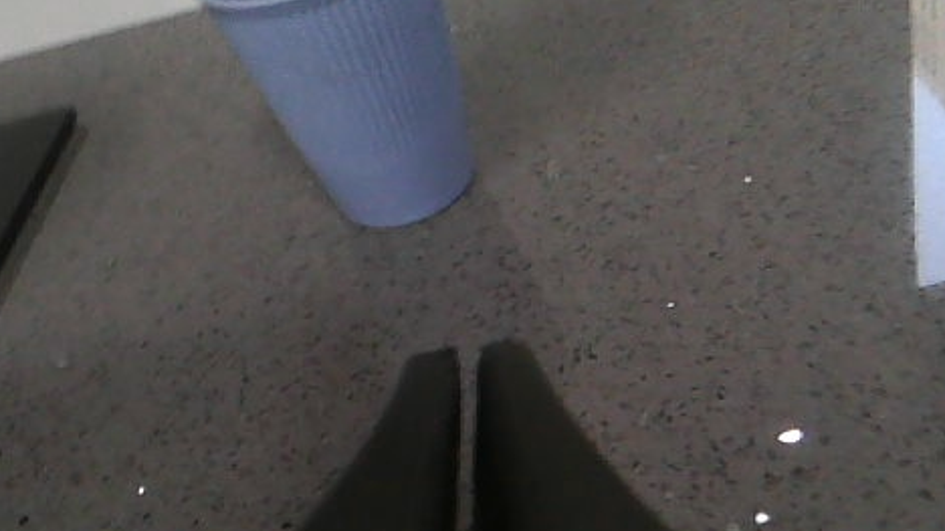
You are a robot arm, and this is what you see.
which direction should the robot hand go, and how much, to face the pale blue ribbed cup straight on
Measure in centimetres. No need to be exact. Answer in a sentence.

Translate 4 centimeters to the left and 1 centimeter up.

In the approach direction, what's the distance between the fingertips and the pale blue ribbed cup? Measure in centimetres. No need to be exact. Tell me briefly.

Approximately 19 centimeters.

